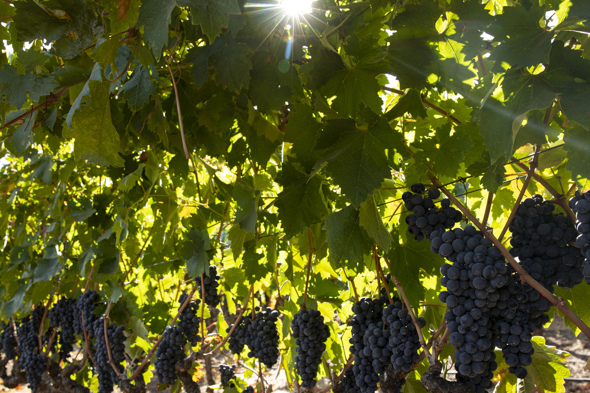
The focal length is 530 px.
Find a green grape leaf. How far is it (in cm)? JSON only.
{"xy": [358, 156], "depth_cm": 61.5}
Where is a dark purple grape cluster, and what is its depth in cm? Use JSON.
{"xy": [471, 296], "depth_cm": 58.4}
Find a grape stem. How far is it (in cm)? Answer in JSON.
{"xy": [535, 283], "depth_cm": 54.7}
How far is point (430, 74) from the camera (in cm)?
60.6
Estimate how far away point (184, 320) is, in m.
1.248
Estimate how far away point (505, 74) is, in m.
0.506
